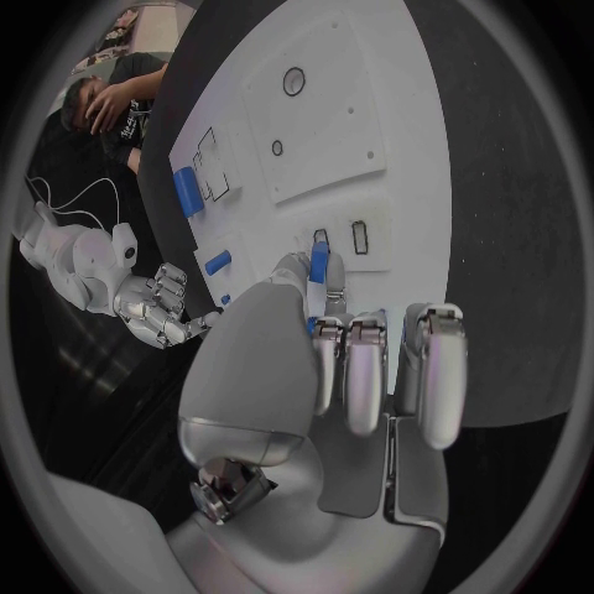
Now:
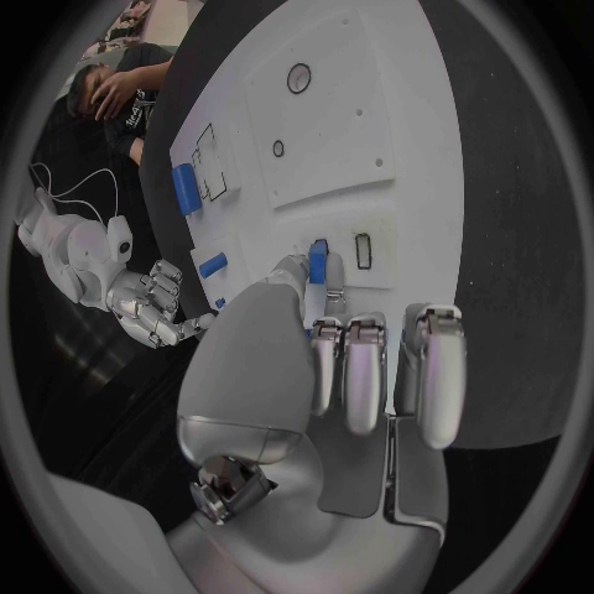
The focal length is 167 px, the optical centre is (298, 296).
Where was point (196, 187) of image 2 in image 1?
[198, 189]
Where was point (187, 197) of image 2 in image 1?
[189, 199]
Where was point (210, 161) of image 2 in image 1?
[212, 163]
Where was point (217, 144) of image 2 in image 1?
[218, 146]
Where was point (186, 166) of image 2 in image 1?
[187, 169]
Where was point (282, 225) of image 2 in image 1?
[283, 219]
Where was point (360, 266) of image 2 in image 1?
[358, 252]
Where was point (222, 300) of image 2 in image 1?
[227, 296]
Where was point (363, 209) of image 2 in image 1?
[357, 199]
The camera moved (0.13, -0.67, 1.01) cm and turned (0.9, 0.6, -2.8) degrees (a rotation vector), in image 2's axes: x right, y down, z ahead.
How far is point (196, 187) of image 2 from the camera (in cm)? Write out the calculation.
Same point in image 1: (198, 189)
Lens distortion: too large to triangulate
Estimated depth ≈ 19.9 cm
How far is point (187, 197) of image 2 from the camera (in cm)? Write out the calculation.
Same point in image 1: (189, 199)
Lens distortion: too large to triangulate
Estimated depth ≈ 19.1 cm
